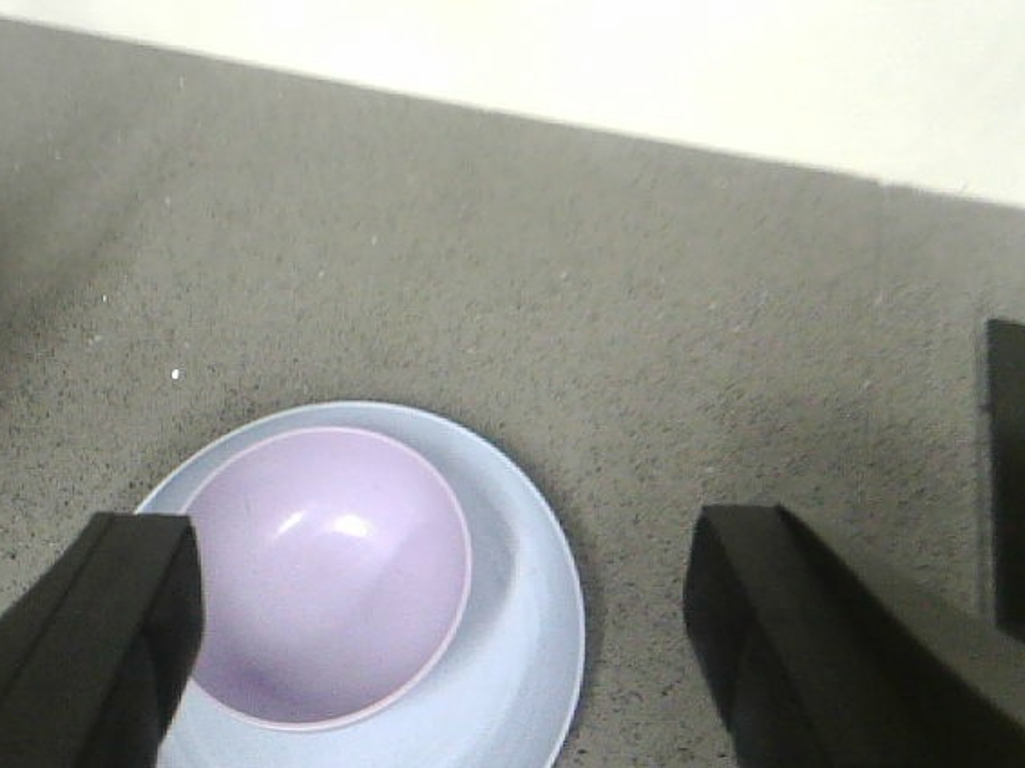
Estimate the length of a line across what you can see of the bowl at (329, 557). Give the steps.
Physical size ≈ 13.0 cm
Edge pixels: (325, 427), (335, 724)
Size in pixels = √((335 − 325)² + (724 − 427)²) = 297 px
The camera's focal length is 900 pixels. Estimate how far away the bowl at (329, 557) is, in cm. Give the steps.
Distance from the camera = focal length × physical size / size in pixels = 900 × 13.0 / 297 = 39.4 cm
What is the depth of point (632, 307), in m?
0.534
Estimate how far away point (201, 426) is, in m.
0.491
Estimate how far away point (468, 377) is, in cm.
50.5
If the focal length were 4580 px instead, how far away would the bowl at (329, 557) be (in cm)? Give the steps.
Distance from the camera = focal length × physical size / size in pixels = 4580 × 13.0 / 297 = 200.5 cm
